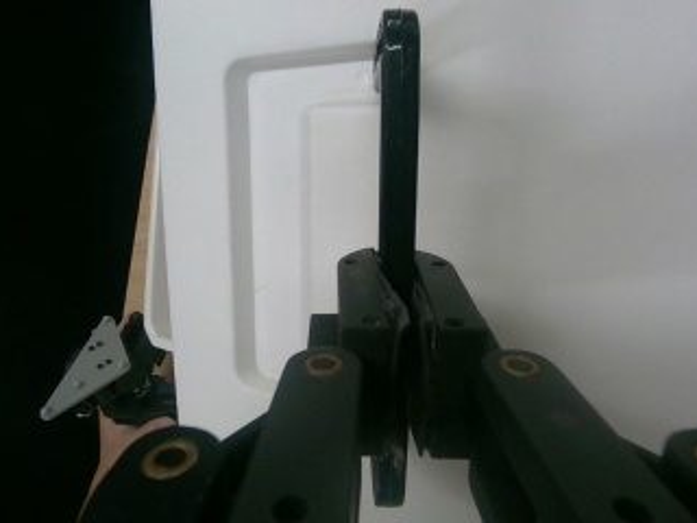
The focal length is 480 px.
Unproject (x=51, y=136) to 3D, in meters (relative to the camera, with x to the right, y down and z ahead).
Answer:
(-0.686, -0.289, 1.087)

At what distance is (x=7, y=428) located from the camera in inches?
41.43

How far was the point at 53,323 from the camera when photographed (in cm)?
111.6

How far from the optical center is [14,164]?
104.3 cm

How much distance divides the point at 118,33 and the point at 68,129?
267mm

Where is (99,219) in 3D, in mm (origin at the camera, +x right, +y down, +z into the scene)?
(-624, -106, 1182)

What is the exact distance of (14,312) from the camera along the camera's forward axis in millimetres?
1059

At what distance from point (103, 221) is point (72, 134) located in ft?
0.709

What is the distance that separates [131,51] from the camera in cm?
117.3

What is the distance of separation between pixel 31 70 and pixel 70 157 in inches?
7.78

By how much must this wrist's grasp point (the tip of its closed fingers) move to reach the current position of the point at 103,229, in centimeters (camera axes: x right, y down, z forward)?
(-62.6, -8.6, 107.8)

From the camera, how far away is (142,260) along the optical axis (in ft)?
1.900

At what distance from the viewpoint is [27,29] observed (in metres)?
1.024

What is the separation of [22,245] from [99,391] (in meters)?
0.869

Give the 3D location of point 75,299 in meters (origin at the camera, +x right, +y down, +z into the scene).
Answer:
(-0.667, 0.093, 1.151)

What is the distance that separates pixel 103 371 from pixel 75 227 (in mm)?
899

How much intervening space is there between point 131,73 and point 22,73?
9.24 inches

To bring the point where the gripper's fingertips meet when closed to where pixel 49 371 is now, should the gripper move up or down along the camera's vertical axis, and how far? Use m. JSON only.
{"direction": "down", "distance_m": 0.254}

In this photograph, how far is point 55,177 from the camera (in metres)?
1.104

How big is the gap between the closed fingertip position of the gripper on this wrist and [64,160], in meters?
1.234

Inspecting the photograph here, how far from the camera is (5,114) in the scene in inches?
40.20
